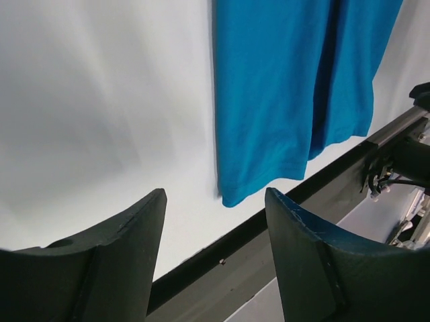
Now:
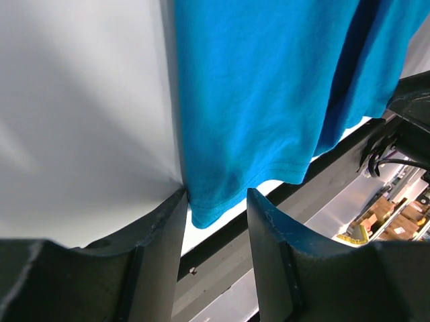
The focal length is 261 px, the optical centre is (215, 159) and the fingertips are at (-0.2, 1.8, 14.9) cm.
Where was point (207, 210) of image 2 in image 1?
[234, 190]
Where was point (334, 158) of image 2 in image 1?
[335, 175]
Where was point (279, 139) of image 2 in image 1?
[282, 142]
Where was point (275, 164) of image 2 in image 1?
[281, 163]
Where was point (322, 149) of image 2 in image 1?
[315, 153]
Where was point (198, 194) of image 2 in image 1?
[228, 176]
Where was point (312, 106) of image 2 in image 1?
[302, 117]
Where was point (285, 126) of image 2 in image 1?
[284, 133]
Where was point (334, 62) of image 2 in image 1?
[312, 87]
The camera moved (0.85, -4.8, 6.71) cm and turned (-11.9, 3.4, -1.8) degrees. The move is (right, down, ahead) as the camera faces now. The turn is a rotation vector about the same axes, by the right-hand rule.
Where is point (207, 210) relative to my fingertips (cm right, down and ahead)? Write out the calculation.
Same point in image 1: (234, 190)
Lens distortion: small
Corrected for the turn = (234, 190) rotated by (11.9, -3.4, 1.8) degrees = (218, 136)
Shift in y = 136 - 210 = -74 px
Pixels from centre = 136 - 159 = -23 px
Depth = (focal length × move down - pixels from centre × move ahead) / shift = (261 × (-4.8) - (-23) × 6.71) / (-74) = (-1252.8 - (-154.33)) / (-74) = -1098.47 / (-74) = 14.8 cm
Right of the camera = (x - centre x) × depth / focal length = (207 - 215) × 14.8 / 261 = -0.5 cm
Down from the camera = (y - centre y) × depth / focal length = (210 - 159) × 14.8 / 261 = 2.9 cm
From the fingertips = (right, down, depth) - fingertips = (-0.5, 2.9, 14.8) - (-0.2, 1.8, 14.9) = (-0.3, 1.1, -0.1) cm
Between the fingers? yes
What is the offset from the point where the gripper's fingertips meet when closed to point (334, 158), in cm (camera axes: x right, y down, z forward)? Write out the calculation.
Same point in image 1: (335, 175)
Lens distortion: small
Corrected for the turn = (335, 175) rotated by (11.9, -3.4, 1.8) degrees = (318, 124)
Shift in y = 124 - 158 = -34 px
Pixels from centre = 124 - 159 = -35 px
Depth = (focal length × move down - pixels from centre × move ahead) / shift = (261 × (-4.8) - (-35) × 6.71) / (-34) = (-1252.8 - (-234.85)) / (-34) = -1017.95 / (-34) = 29.9 cm
Right of the camera = (x - centre x) × depth / focal length = (334 - 215) × 29.9 / 261 = 13.6 cm
Down from the camera = (y - centre y) × depth / focal length = (158 - 159) × 29.9 / 261 = -0.1 cm
From the fingertips = (right, down, depth) - fingertips = (13.6, -0.1, 29.9) - (-0.2, 1.8, 14.9) = (13.8, -1.9, 15.0) cm
Between the fingers? no
